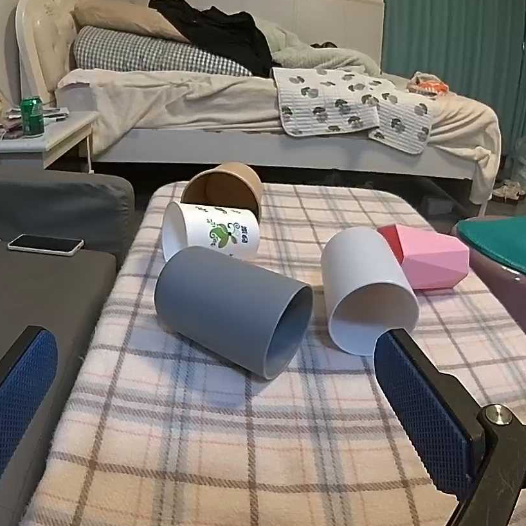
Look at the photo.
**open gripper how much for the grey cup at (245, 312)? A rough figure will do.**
Maybe 7 cm.

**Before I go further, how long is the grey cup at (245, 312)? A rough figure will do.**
12 cm end to end.

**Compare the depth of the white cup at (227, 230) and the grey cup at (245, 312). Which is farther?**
Probably the white cup.

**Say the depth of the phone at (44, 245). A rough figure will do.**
Somewhere near 81 cm.

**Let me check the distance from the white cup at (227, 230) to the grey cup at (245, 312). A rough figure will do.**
They're about 14 cm apart.

